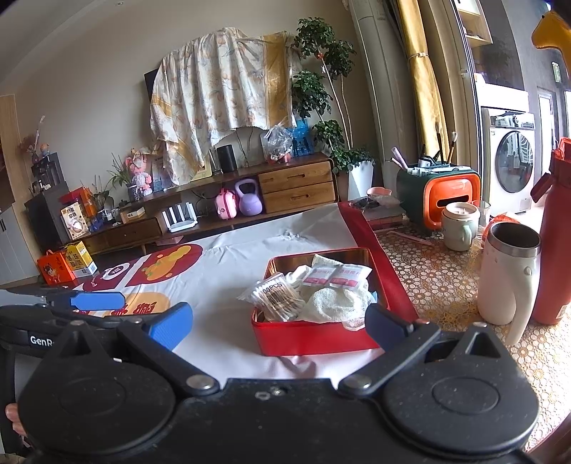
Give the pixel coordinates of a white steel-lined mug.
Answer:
(509, 275)

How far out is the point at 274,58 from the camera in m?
1.67

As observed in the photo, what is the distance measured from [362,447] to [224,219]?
6.606 feet

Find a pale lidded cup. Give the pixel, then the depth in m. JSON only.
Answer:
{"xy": [460, 227], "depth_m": 0.446}

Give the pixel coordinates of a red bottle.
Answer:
[555,243]

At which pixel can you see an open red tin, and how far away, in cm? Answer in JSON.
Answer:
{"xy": [314, 337], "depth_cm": 32.9}

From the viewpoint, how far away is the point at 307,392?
0.178ft

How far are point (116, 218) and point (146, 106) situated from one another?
101.7cm

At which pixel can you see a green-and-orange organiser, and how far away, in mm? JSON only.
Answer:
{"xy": [439, 195], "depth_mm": 514}

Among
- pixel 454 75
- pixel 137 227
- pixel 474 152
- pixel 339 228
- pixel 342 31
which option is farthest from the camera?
pixel 137 227

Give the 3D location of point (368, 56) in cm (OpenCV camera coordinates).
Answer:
(61.1, -129.6, 143.6)

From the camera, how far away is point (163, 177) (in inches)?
81.95

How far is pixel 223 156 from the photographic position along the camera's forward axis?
199.9cm

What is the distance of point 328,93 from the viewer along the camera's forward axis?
5.559ft

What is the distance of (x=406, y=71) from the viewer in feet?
4.46

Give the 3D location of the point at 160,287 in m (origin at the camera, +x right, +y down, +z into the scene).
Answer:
(-0.303, 0.111, 0.619)

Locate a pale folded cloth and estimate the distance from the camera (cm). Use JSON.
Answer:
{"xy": [332, 303], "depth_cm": 31.2}

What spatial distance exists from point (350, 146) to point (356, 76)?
554 millimetres

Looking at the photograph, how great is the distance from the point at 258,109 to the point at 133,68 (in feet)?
4.10

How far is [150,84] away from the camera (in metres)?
1.70

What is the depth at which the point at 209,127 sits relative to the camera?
1.82 metres

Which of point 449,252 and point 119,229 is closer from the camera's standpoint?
point 449,252

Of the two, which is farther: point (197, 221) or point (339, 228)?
point (197, 221)
